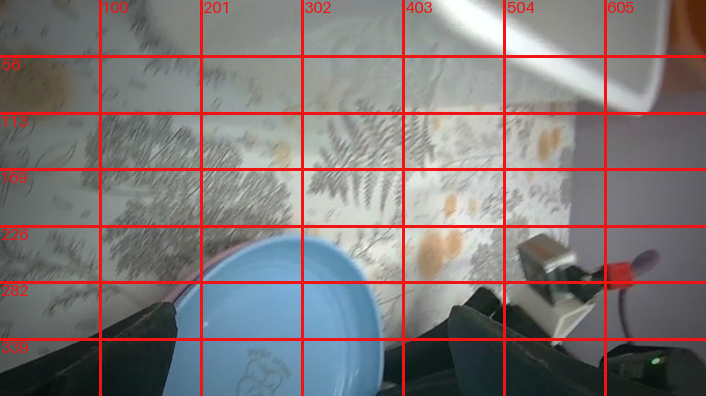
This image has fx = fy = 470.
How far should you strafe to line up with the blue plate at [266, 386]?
left 3.0 centimetres

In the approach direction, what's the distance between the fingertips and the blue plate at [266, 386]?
4.2 centimetres

